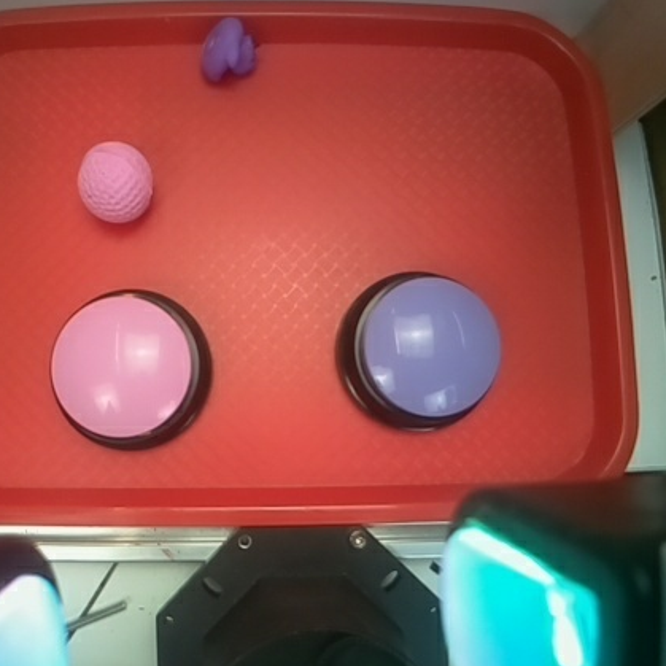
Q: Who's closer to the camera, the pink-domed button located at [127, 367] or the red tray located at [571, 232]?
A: Pretty sure it's the pink-domed button.
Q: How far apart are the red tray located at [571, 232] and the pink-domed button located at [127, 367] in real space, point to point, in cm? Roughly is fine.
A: Roughly 27 centimetres in a straight line.
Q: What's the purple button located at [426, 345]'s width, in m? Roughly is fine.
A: Best guess: 0.08 metres.
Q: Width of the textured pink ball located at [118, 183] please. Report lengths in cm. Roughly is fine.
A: Just about 4 centimetres.
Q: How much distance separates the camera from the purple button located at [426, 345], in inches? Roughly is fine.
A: 11 inches or so.
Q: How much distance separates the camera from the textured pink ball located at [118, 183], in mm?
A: That's 279 millimetres.
